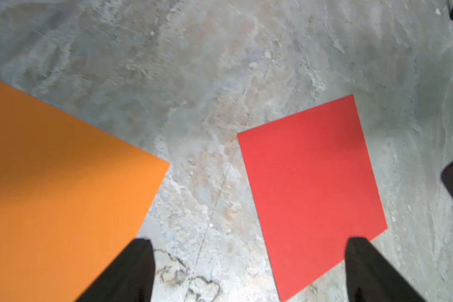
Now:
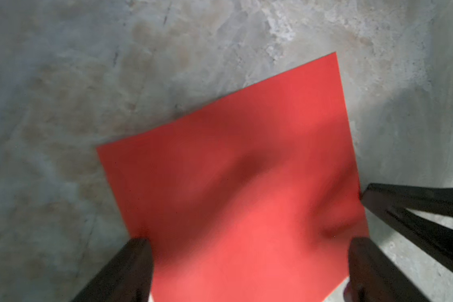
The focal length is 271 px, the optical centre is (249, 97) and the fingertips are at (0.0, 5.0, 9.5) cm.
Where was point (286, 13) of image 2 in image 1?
[321, 76]
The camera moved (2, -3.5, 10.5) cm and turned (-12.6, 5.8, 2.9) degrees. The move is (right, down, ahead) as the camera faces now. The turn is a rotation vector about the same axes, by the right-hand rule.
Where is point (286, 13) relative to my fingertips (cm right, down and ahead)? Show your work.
In image 1: (321, 76)
Lens distortion: small
Corrected for the turn = (321, 76) rotated by (12.6, -5.8, -2.9) degrees = (292, 12)
Disparity in x = 292 − 286 = 6 px, too small to triangulate
Estimated depth ≈ 12.6 cm
Right of the camera ≈ 1.8 cm
Down from the camera ≈ -3.7 cm
From the fingertips = (right, down, depth) − fingertips = (1.8, -3.7, 12.6) − (0.0, 5.0, 9.5) = (1.8, -8.7, 3.1) cm
Is that point where the fingertips would close? no
